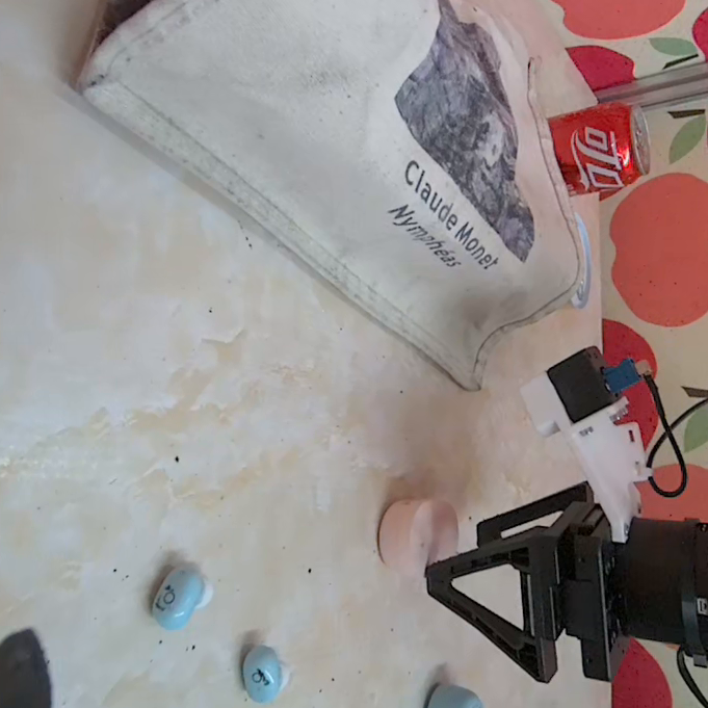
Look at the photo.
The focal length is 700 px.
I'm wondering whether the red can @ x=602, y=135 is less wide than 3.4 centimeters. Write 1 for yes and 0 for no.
0
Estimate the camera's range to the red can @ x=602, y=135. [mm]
approximately 550 millimeters
